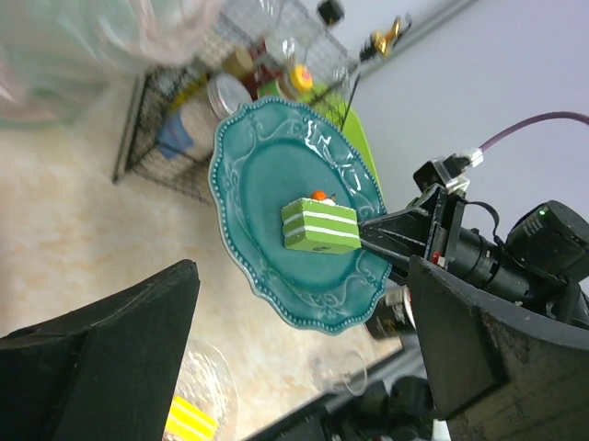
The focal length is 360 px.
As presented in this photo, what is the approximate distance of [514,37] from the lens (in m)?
0.76

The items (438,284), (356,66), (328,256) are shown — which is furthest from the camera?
(356,66)

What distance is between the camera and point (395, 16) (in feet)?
2.72

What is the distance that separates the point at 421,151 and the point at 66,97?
0.76m

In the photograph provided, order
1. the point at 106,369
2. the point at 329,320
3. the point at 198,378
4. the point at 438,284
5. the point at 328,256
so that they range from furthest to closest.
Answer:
the point at 198,378
the point at 328,256
the point at 329,320
the point at 438,284
the point at 106,369

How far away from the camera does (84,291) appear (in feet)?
1.25

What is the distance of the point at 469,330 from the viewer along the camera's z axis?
0.303 ft

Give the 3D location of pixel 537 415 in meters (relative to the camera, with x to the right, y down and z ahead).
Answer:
(0.045, 0.037, 0.067)

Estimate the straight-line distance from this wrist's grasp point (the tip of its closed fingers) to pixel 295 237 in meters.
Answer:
0.12

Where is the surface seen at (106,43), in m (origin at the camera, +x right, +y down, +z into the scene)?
(-0.135, -0.124, 0.249)

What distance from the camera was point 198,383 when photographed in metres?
0.44

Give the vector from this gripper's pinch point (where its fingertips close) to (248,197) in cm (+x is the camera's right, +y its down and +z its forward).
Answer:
(-3.9, -3.7, 12.6)

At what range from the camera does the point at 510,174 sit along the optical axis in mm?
750

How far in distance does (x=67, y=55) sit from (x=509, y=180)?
787 mm

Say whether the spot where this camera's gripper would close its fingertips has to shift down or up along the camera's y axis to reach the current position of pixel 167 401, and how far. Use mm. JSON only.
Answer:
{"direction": "down", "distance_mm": 40}

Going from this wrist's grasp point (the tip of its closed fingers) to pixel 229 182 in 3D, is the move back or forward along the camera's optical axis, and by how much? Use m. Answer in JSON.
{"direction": "forward", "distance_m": 0.103}

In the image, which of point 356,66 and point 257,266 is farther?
point 356,66

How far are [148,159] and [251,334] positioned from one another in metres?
0.28

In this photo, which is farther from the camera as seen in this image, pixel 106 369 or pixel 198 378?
pixel 198 378

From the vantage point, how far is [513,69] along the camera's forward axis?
2.480 feet

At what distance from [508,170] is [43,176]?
81.1 centimetres

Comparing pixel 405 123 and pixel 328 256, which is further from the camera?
pixel 405 123

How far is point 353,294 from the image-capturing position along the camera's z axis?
12.20 inches

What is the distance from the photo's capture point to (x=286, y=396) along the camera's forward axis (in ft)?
1.75

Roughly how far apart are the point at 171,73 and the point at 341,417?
1.939ft

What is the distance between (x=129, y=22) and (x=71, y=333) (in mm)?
247

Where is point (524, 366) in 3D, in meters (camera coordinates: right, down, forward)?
(0.044, 0.029, 0.070)
